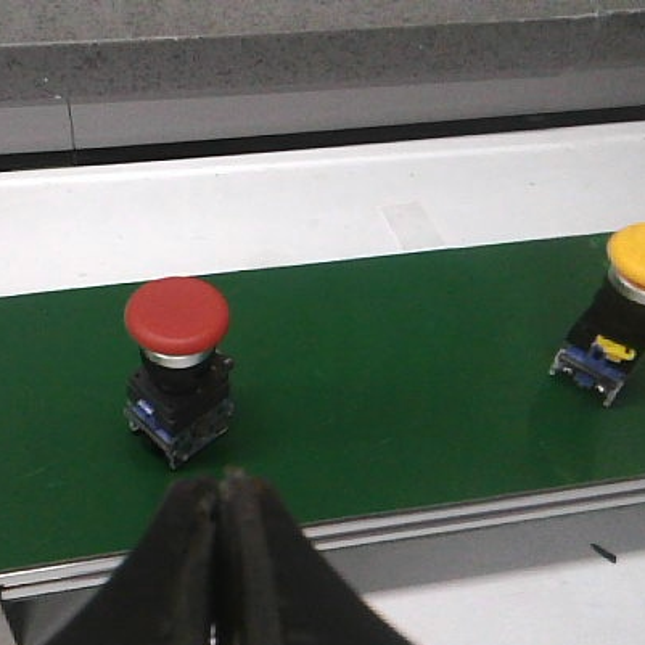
Query: Width of the red button at (177, 317) greater than 5.2 centimeters? Yes or no?
Result: No.
Query: Where along the depth axis is the red button at (177, 317), counting from the camera in cm?
Result: Around 28.6 centimeters.
